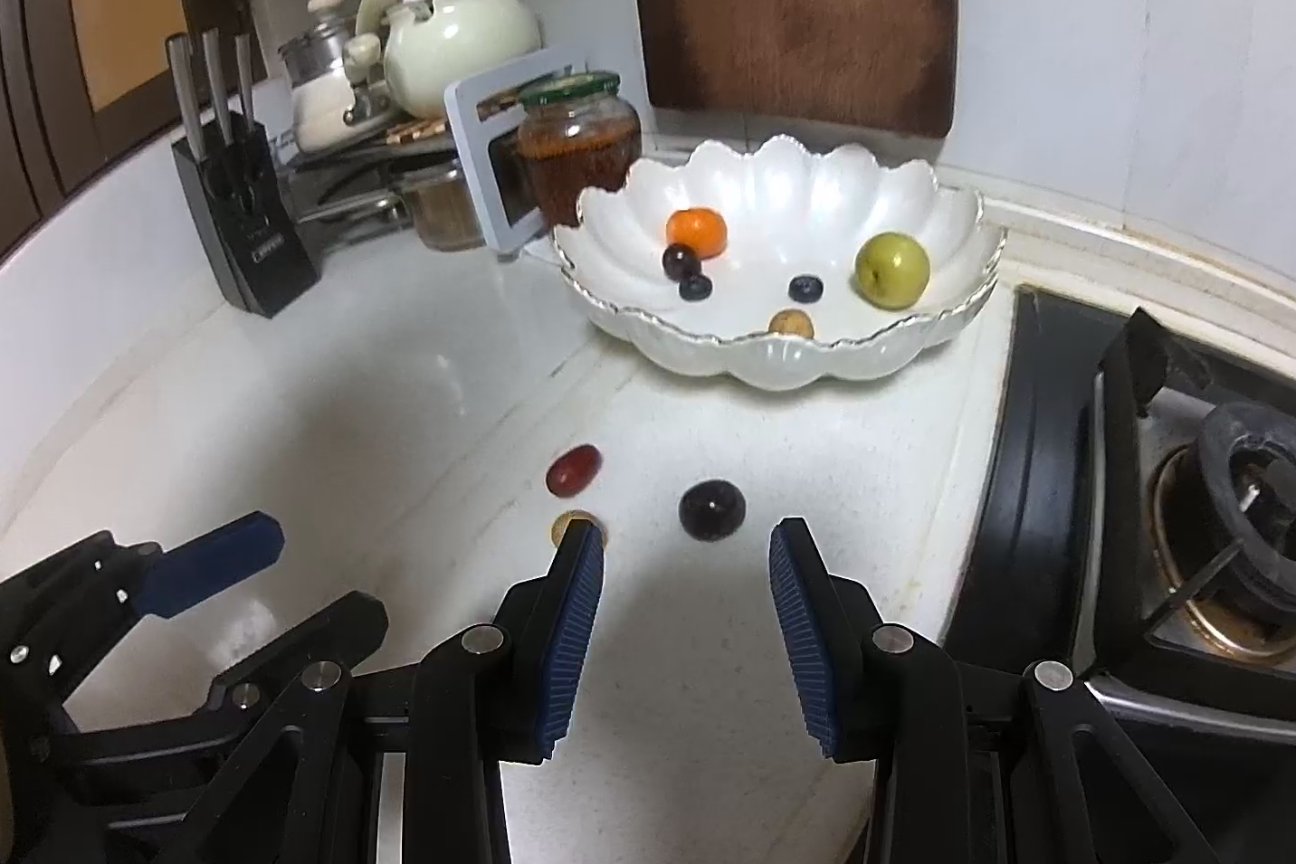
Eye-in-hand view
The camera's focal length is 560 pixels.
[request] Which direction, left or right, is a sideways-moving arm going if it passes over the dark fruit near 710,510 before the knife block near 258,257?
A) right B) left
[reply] B)
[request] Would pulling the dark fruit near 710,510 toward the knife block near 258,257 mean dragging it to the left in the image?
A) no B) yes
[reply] B)
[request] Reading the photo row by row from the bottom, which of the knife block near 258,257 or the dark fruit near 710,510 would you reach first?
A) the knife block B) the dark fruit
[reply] B)
